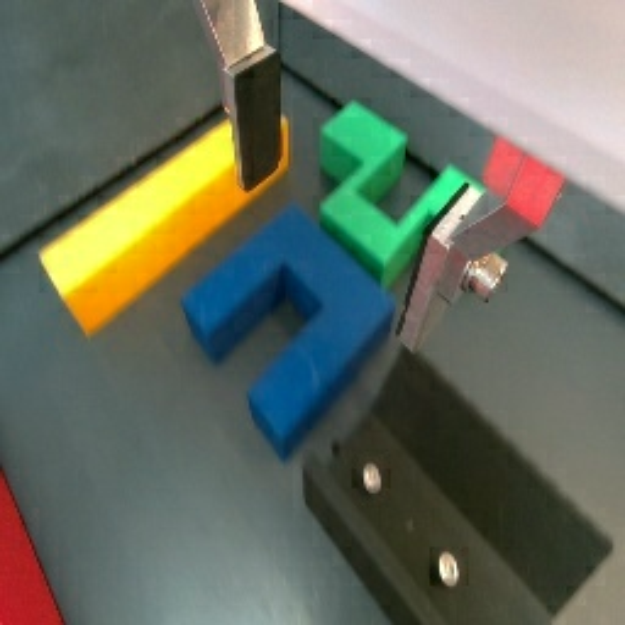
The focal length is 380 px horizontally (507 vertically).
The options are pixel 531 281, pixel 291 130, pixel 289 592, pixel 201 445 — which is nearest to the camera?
pixel 289 592

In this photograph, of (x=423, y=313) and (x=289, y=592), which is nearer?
(x=423, y=313)

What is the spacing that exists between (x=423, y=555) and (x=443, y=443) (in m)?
0.05

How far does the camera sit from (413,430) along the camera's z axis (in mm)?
222

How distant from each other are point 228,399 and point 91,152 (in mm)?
214

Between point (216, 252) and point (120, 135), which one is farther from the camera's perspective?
point (120, 135)

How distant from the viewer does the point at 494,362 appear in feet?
0.85

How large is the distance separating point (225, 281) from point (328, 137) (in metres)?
0.14

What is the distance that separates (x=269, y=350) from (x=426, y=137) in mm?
207

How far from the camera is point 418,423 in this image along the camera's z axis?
22.0 cm

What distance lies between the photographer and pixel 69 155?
0.32 meters

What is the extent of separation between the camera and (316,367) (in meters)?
0.23

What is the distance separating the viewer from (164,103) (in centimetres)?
35.7

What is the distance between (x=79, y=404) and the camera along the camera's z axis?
248 millimetres

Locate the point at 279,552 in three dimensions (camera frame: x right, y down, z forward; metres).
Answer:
(-0.014, 0.097, 0.208)

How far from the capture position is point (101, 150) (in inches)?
13.06

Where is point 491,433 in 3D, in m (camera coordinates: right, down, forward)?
(0.097, 0.046, 0.198)

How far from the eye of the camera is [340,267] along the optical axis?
25.8cm

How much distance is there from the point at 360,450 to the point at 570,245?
20.4 cm

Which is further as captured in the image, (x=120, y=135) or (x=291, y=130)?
(x=291, y=130)

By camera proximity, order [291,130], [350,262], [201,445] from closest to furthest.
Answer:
1. [201,445]
2. [350,262]
3. [291,130]

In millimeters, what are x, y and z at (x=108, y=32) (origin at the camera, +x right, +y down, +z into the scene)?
(-171, -184, 329)

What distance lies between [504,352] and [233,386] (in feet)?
0.61
